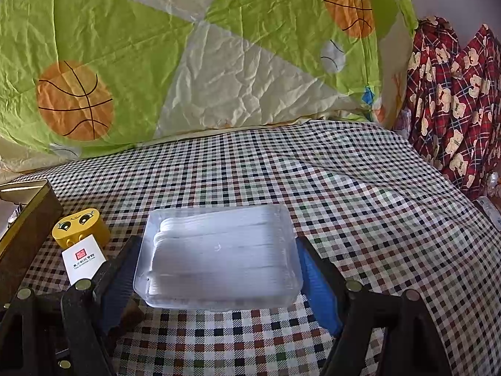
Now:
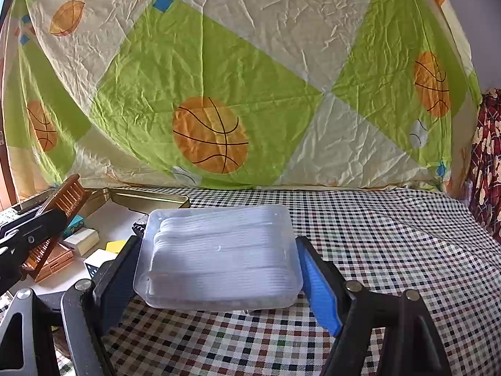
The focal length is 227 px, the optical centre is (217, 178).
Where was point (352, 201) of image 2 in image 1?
[248, 144]
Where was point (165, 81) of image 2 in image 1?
[23, 58]
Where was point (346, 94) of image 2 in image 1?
[225, 18]
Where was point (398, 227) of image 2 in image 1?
[307, 171]
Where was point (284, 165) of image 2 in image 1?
[158, 114]
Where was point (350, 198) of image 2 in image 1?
[247, 139]
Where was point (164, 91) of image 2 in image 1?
[24, 68]
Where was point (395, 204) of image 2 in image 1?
[307, 141]
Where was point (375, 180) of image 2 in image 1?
[279, 114]
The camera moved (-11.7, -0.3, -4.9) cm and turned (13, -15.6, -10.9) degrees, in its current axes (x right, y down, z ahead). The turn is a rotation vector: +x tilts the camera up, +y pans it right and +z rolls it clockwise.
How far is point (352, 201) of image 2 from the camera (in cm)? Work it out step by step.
Same point in image 1: (248, 144)
Lens distortion: too large to triangulate
Estimated depth ≈ 38.8 cm
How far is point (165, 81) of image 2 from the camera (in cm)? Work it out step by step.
Same point in image 1: (23, 58)
Lens distortion: too large to triangulate
Estimated depth ≈ 42.8 cm
